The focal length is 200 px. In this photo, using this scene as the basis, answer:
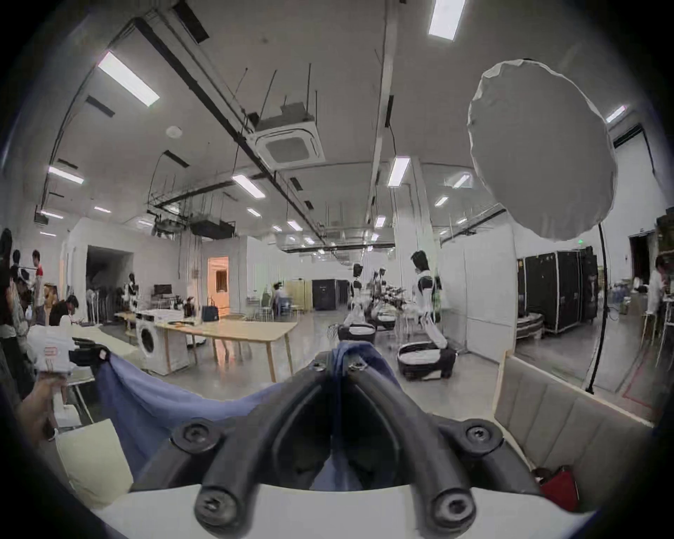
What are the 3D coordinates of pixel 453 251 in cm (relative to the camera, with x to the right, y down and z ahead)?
(194.5, -31.1, 296.8)

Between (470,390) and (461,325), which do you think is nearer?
(470,390)

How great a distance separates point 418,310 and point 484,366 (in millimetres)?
1321

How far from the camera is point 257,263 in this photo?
729.3 cm

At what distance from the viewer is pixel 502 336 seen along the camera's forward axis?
1813 millimetres

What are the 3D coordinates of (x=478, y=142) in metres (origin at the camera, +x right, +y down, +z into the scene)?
(0.755, -0.683, 0.743)

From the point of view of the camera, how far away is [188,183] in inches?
226.98

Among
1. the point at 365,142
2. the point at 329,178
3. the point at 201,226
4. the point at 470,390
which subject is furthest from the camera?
the point at 329,178

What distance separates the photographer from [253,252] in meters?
7.106

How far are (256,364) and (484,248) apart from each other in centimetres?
372.0

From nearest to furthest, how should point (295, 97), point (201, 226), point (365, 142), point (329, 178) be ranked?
point (295, 97) → point (365, 142) → point (201, 226) → point (329, 178)

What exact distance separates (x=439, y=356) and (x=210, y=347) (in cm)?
390.7

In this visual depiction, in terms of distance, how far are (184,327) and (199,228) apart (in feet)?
17.270

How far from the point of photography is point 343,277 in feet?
26.372

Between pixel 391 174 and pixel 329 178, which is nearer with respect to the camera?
pixel 391 174

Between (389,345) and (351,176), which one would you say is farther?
(351,176)

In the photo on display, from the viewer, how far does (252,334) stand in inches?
69.79

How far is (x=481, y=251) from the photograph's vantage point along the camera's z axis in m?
2.248

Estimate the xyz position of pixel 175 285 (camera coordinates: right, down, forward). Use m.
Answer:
(-6.189, 0.592, 6.001)

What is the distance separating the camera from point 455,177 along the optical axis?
6.020 metres

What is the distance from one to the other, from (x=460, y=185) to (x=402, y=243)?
3859 millimetres

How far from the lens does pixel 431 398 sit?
1572 mm

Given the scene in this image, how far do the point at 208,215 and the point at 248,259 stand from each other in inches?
84.53
